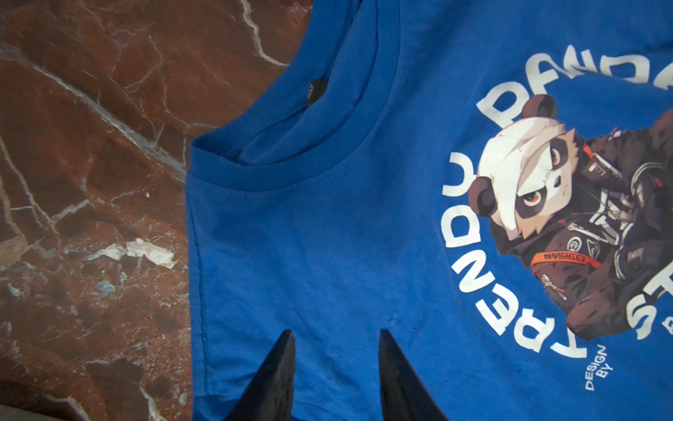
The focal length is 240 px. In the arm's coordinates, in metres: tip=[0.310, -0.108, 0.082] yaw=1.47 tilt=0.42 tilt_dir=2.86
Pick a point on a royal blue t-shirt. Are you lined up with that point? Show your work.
Royal blue t-shirt: at (449, 206)
Spot straight below the gripper: (325, 286)
Gap right in the picture ≈ 0.086 m
Gap up in the picture ≈ 0.049 m
Picture right, in the arm's axes = (cos(yaw), sin(yaw)) = (cos(1.47), sin(1.47)) = (0.101, 0.995)
Picture up, in the arm's axes = (-sin(yaw), cos(yaw)) = (-0.995, 0.101)
Move = gap right × picture right + gap up × picture up = 0.086 × (0.101, 0.995) + 0.049 × (-0.995, 0.101) = (-0.040, 0.091) m
Goal = tip + move = (0.310, -0.108) + (-0.040, 0.091) = (0.270, -0.017) m
Length of the move = √((-0.040)² + 0.091²) = 0.099 m
Lined up (within 0.02 m)? 0.099 ≥ 0.02, so no
